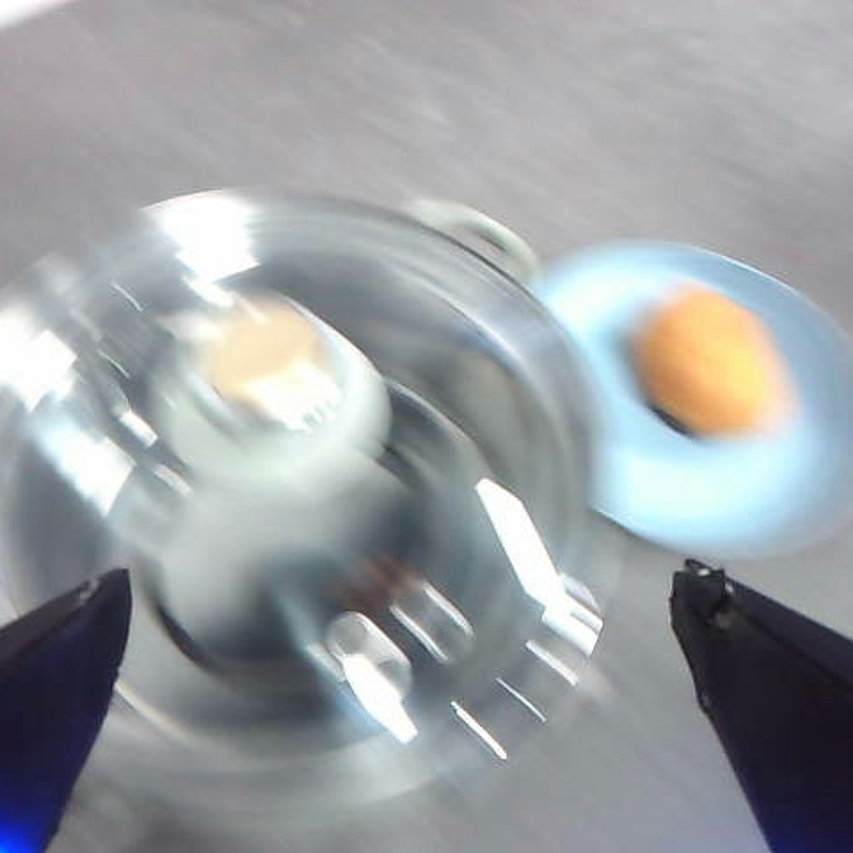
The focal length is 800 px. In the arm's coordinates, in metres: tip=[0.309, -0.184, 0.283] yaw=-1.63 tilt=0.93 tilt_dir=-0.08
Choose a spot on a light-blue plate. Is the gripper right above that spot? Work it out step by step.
Light-blue plate: pixel (745, 496)
Going straight down, the gripper lands at: (396, 759)
Error right in the picture ~ 0.191 m
Error up in the picture ~ 0.156 m
Picture right, in the arm's axes = (cos(yaw), sin(yaw)) = (cos(-1.63), sin(-1.63)) = (-0.059, -0.998)
Picture up, in the arm's axes = (-sin(yaw), cos(yaw)) = (0.998, -0.059)
Move = error right * picture right + error up * picture up = 0.191 * (-0.059, -0.998) + 0.156 * (0.998, -0.059) = (0.144, -0.200) m
New position = tip + move = (0.309, -0.184) + (0.144, -0.200) = (0.453, -0.384) m
Distance to move = sqrt(0.144**2 + (-0.200)**2) = 0.246 m
Lined up (within 0.02 m)? 0.246 >= 0.02, so no
